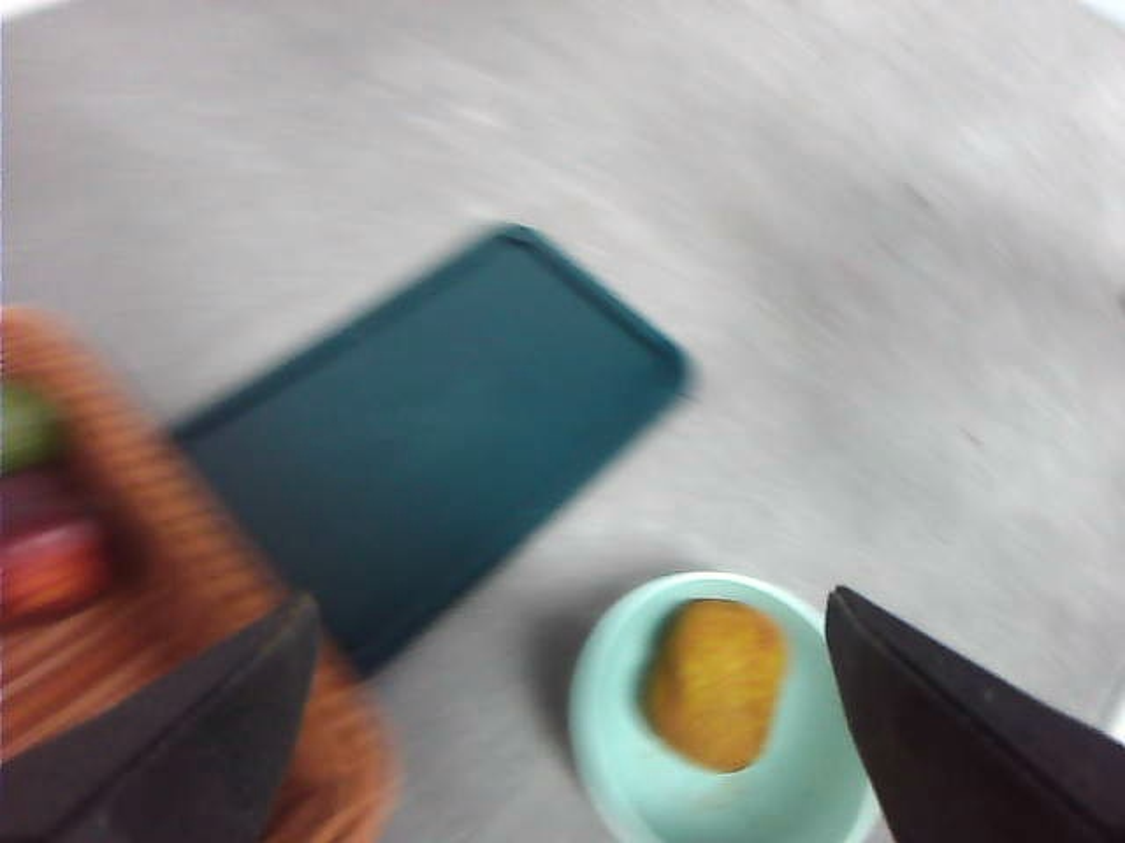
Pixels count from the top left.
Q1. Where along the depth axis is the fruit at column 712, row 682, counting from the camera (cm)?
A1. It's roughly 32.9 centimetres from the lens.

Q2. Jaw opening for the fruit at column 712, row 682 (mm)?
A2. About 53 millimetres.

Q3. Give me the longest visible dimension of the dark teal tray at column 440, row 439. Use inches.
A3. I'd guess 9.5 inches.

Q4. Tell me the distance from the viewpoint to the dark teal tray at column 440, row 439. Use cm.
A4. It's roughly 41.9 centimetres from the lens.

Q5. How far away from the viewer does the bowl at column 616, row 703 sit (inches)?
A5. Depth: 14.3 inches.

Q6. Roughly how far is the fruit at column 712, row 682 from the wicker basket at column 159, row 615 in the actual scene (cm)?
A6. That's roughly 24.0 centimetres.

